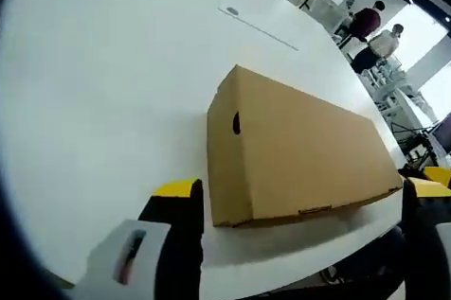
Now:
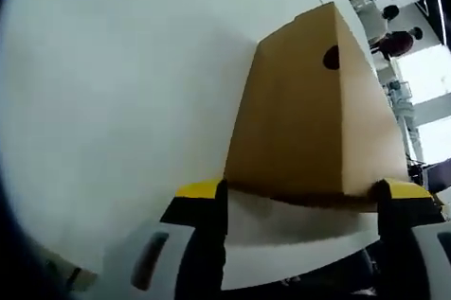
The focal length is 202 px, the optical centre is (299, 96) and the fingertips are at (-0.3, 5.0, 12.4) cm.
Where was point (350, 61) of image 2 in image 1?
[257, 116]
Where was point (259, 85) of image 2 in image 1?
[213, 150]
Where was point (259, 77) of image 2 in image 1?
[212, 141]
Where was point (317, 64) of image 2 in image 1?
[231, 130]
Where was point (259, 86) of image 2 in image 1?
[214, 150]
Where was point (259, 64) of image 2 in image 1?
[210, 130]
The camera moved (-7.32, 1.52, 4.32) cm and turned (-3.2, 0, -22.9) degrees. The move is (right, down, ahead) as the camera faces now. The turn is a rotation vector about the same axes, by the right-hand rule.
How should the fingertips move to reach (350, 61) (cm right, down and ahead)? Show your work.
In image 1: (257, 116)
Lens distortion: small
With the camera's turn undone = (257, 116) rotated by (3.2, 0, 22.9) degrees = (255, 87)
Disparity in x = 255 - 350 = -95 px
Pixels from centre = 255 - 299 = -44 px
Depth = (focal length * move right - pixels from centre * move ahead) / disparity = (202 * (-7.32) - (-44) * 4.32) / (-95) = (-1478.64 - (-190.08)) / (-95) = -1288.56 / (-95) = 13.6 cm
Right of the camera = (x - centre x) * depth / focal length = (350 - 299) * 13.6 / 202 = 3.4 cm
Down from the camera = (y - centre y) * depth / focal length = (61 - 96) * 13.6 / 202 = -2.4 cm
From the fingertips = (right, down, depth) - fingertips = (3.4, -2.4, 13.6) - (-0.3, 5.0, 12.4) = (3.7, -7.4, 1.2) cm
If I closed now, would that point be between the fingertips? no
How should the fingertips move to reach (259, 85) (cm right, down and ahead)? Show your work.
In image 1: (213, 150)
Lens distortion: too large to triangulate
Depth ≈ 16.4 cm
Right of the camera = (x - centre x) * depth / focal length = (259 - 299) * 16.4 / 202 = -3.2 cm
Down from the camera = (y - centre y) * depth / focal length = (85 - 96) * 16.4 / 202 = -0.9 cm
From the fingertips = (right, down, depth) - fingertips = (-3.2, -0.9, 16.4) - (-0.3, 5.0, 12.4) = (-2.9, -5.9, 4.0) cm
If I closed now, would that point be between the fingertips? no
